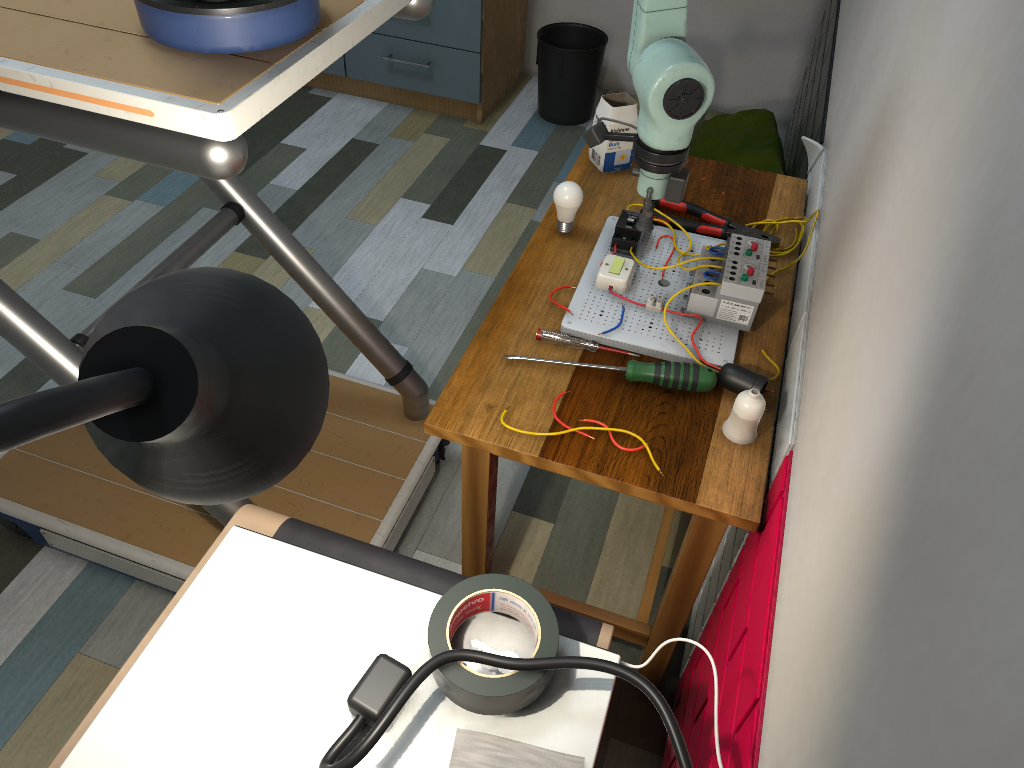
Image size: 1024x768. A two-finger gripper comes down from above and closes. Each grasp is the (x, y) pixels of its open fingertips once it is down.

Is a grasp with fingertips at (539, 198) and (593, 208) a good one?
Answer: Yes

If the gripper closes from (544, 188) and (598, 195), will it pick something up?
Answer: No

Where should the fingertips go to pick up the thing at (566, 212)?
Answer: [[546, 200], [587, 207]]

